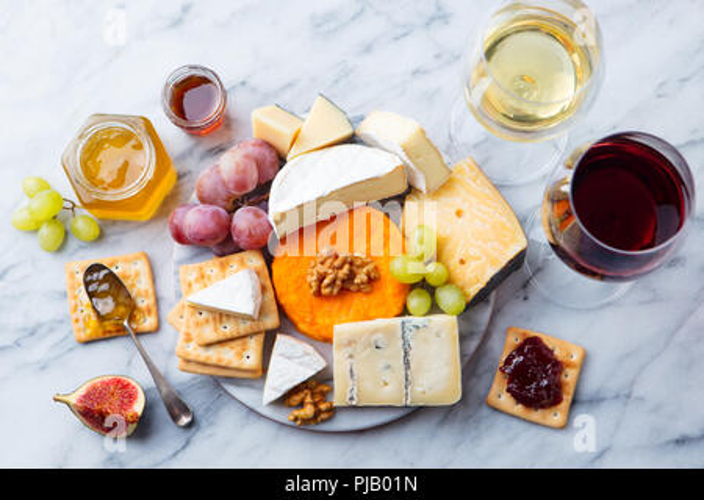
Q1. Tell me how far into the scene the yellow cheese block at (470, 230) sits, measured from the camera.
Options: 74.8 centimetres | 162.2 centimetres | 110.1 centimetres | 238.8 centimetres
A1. 74.8 centimetres

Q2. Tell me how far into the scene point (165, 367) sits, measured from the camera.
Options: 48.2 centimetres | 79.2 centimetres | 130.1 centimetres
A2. 79.2 centimetres

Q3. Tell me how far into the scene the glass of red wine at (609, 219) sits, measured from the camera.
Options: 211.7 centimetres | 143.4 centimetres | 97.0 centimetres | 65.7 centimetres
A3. 65.7 centimetres

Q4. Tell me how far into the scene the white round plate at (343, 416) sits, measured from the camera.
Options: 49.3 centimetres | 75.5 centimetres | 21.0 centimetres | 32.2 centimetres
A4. 75.5 centimetres

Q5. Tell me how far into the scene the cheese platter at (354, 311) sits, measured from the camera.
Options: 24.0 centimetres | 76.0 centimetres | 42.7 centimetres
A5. 76.0 centimetres

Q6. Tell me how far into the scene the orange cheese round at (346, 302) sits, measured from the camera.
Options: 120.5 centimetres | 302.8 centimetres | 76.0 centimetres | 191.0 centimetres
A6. 76.0 centimetres

